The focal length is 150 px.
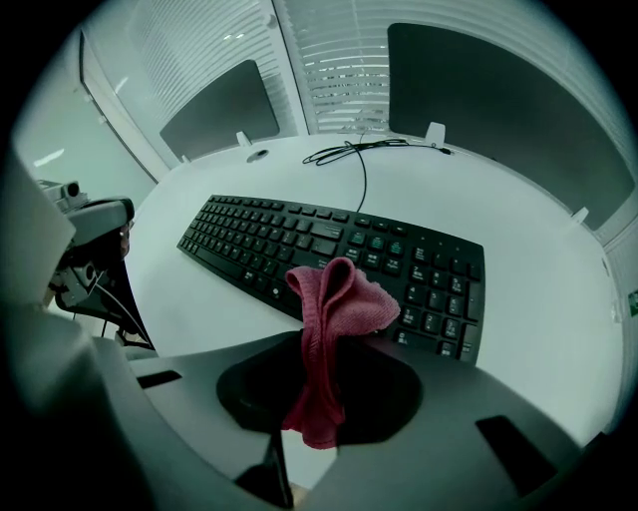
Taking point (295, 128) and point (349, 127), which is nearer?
point (349, 127)

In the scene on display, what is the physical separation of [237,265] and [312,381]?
5.57 inches

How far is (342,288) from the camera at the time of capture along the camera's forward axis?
9.9cm

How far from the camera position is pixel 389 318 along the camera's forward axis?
3.67 inches

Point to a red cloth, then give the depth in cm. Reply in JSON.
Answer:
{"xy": [334, 300], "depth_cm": 9.5}

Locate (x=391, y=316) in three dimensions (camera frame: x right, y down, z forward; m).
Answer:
(0.047, 0.040, 0.094)

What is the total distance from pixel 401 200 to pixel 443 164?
162 mm

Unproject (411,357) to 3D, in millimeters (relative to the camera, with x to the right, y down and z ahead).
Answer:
(39, 44, 53)

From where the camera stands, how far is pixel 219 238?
191mm

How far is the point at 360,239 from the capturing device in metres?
0.14

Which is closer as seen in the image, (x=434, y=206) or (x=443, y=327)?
(x=443, y=327)

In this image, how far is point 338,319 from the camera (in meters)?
0.09

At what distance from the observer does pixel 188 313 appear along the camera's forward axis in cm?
16.4

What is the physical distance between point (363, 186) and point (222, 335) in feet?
0.90

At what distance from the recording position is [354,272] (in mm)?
101

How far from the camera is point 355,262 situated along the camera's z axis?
136 millimetres

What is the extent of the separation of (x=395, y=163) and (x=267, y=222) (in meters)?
0.24

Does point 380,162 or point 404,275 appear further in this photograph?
point 380,162
